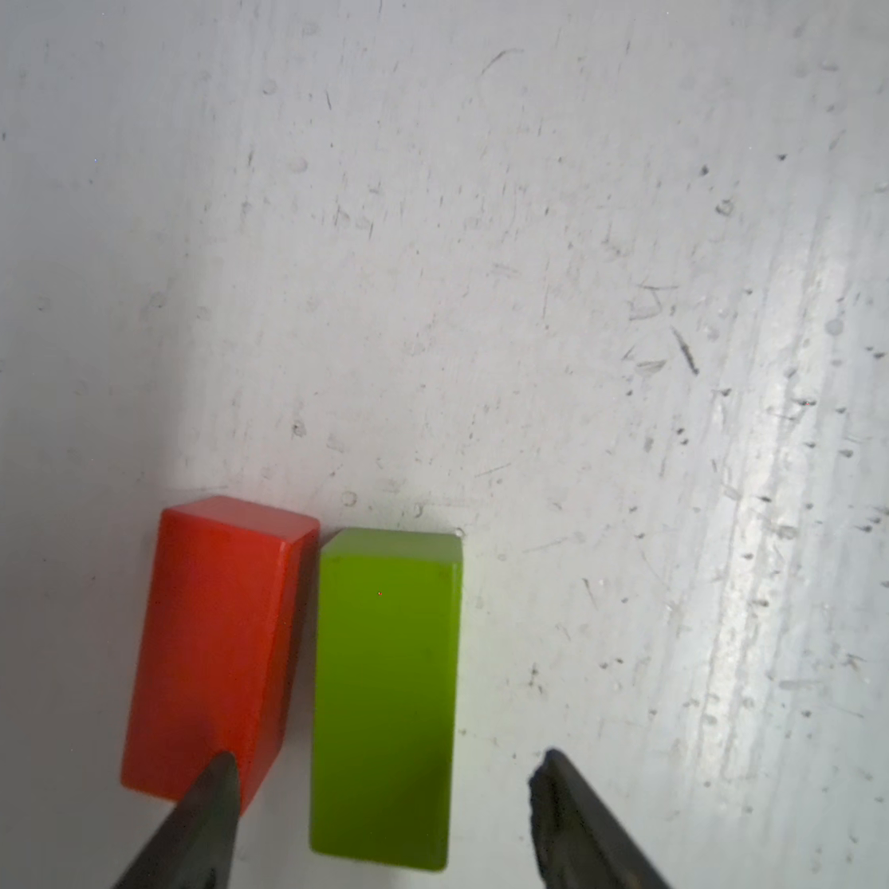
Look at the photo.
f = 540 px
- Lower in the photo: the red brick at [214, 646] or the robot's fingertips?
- The robot's fingertips.
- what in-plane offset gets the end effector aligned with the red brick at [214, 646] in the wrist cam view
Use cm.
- Left by 3.6 centimetres / up by 0.4 centimetres.
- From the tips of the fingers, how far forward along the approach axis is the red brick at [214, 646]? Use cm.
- Roughly 2.4 centimetres.
